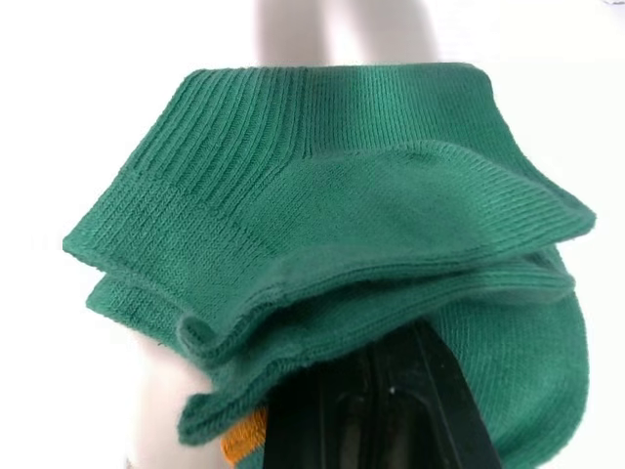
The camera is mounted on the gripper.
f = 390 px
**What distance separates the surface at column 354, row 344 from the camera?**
2.5 in.

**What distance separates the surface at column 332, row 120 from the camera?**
4.5 in.

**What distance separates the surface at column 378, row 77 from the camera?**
4.8 in.

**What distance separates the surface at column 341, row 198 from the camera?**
3.8 in.

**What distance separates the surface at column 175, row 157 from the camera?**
3.9 in.

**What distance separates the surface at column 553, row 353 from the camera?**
3.2 in.

